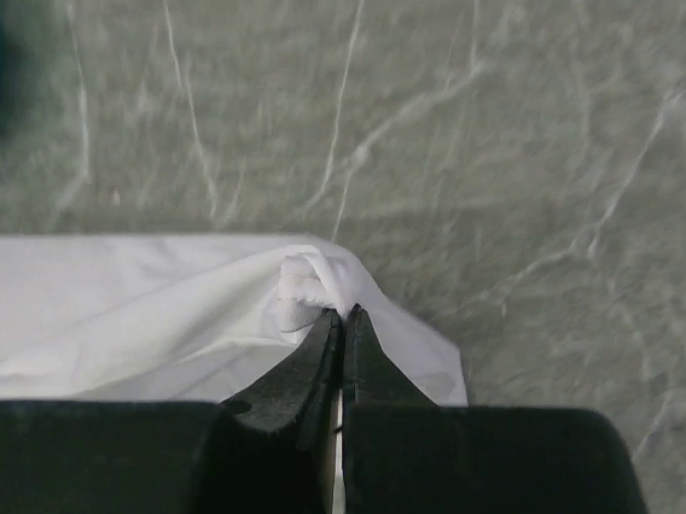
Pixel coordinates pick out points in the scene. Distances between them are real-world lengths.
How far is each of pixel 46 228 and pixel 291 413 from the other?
0.455m

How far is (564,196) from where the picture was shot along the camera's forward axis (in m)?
0.394

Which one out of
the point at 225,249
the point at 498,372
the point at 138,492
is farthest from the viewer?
the point at 225,249

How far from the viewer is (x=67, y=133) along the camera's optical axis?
460mm

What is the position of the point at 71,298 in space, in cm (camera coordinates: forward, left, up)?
(39.9, 22.4, -3.5)

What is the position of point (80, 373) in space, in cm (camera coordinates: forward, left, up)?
(36.3, 19.8, -8.8)

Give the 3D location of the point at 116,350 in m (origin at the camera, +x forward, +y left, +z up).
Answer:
(0.356, 0.168, -0.069)

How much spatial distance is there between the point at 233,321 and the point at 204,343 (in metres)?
0.028

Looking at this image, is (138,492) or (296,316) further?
(296,316)

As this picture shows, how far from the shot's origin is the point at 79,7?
0.491 metres

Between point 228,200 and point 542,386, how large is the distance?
30.6 cm

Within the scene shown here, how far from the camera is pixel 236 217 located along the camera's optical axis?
42.2 cm

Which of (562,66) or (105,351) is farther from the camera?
(562,66)

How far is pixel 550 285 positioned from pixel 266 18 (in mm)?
362

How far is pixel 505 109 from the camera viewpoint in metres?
0.417

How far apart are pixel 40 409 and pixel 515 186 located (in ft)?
1.344

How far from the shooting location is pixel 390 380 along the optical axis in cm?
8.8

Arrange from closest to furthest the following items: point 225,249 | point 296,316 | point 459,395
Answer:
point 296,316, point 459,395, point 225,249

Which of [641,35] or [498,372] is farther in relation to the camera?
[641,35]

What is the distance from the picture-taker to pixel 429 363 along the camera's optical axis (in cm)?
35.6

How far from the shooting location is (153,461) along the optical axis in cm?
3.2

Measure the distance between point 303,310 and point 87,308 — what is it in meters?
0.315

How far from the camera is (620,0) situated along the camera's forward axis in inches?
16.87
